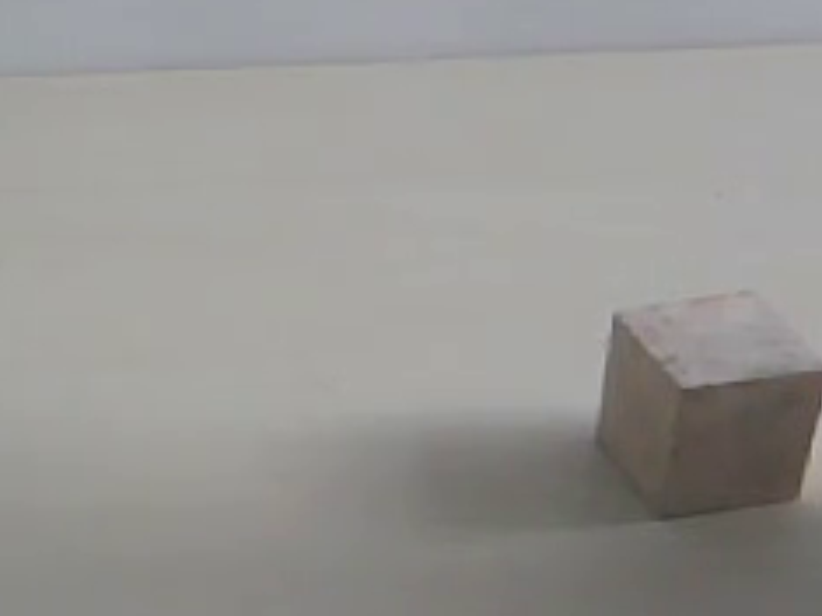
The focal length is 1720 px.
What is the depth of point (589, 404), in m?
0.479
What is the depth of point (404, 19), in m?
0.666
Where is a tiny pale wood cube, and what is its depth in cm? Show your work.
Pixel: (715, 390)
Opposite edges: (698, 298), (727, 510)
Size in the image = √((727 − 698)² + (510 − 298)²) = 214 px
True size ≈ 5.4 cm
Depth = focal length × true size ÷ size in the image = 1720 × 5.4 ÷ 214 = 43.4 cm
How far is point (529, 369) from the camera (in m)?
0.494
